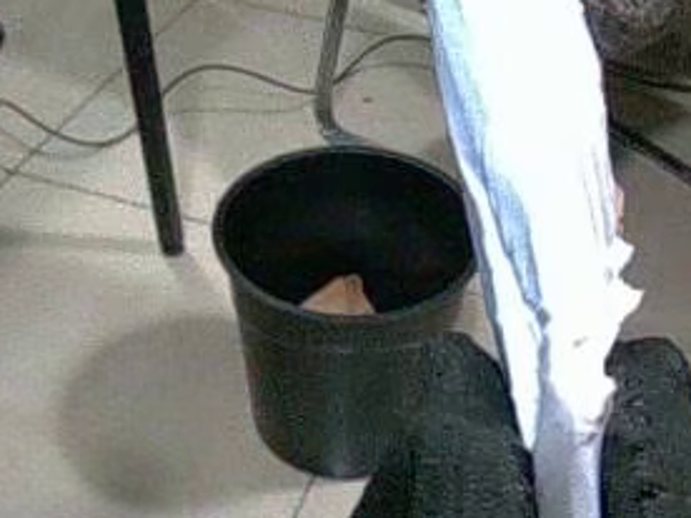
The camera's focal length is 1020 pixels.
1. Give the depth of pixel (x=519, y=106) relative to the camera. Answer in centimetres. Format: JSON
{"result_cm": 8.9}
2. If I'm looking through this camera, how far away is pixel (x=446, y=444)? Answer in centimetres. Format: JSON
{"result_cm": 7.3}
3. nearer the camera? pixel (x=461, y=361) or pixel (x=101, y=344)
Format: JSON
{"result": "pixel (x=461, y=361)"}
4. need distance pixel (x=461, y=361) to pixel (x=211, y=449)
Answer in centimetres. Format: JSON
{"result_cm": 96.3}
